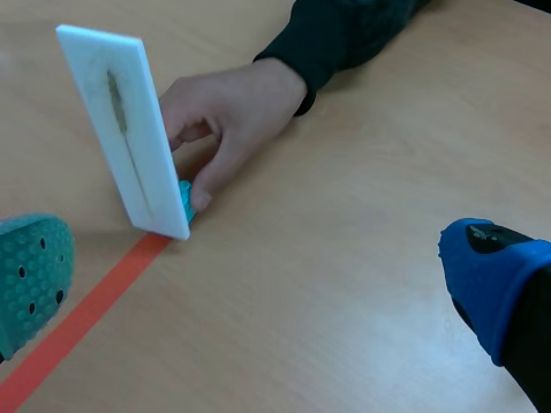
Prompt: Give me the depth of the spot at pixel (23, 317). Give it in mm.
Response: Estimated at 96 mm.

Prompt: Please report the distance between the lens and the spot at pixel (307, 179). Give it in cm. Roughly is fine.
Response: Somewhere near 38 cm.

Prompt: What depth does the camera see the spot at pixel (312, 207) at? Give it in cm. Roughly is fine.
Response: Its depth is about 37 cm.

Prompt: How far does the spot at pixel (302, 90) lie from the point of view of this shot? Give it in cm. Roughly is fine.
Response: I'd estimate 36 cm.

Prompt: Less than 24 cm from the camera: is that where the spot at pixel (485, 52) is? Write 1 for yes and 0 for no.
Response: 0

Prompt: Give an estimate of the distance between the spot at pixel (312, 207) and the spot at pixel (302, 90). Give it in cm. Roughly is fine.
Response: Best guess: 9 cm.

